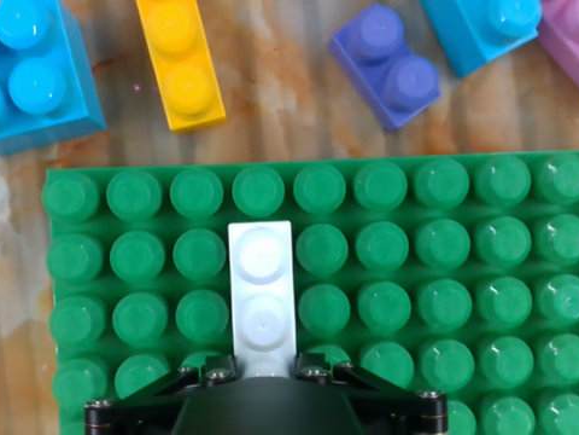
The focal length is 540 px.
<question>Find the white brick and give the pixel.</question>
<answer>(263, 288)</answer>
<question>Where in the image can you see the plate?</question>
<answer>(481, 301)</answer>
